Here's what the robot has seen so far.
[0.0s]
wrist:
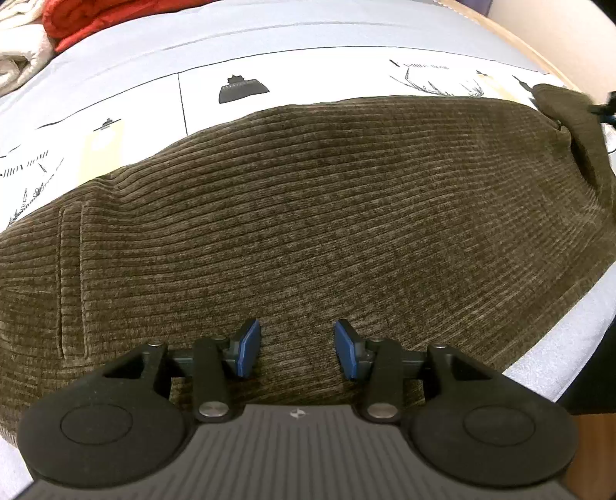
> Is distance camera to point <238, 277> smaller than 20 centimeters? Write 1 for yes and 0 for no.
1
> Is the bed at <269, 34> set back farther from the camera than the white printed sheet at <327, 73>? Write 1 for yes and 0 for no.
1
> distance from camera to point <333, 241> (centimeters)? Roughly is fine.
around 15 centimeters
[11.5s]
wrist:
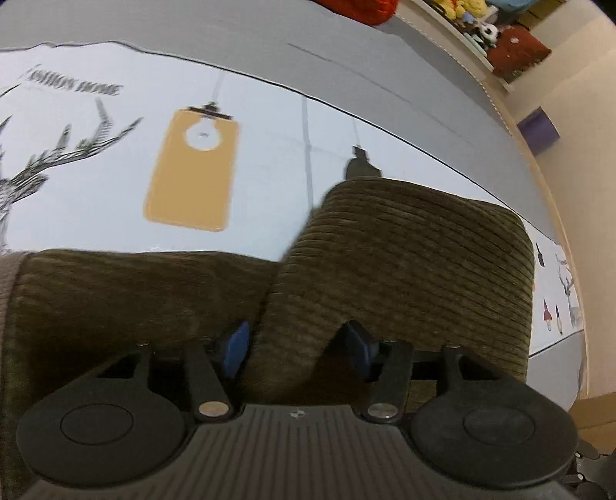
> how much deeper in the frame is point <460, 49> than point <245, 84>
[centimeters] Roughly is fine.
around 69 centimeters
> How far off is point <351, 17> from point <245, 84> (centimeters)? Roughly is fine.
around 51 centimeters
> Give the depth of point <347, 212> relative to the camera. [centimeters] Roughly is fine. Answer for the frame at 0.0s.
around 16 centimeters
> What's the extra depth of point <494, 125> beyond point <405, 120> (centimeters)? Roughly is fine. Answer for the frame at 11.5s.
around 41 centimeters
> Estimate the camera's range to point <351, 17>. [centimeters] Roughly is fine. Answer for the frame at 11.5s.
around 51 centimeters
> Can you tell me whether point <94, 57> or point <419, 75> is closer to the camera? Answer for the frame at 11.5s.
point <94, 57>
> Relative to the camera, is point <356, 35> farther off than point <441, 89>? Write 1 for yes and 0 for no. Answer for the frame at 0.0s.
1
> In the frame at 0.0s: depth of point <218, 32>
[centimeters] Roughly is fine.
around 38 centimeters
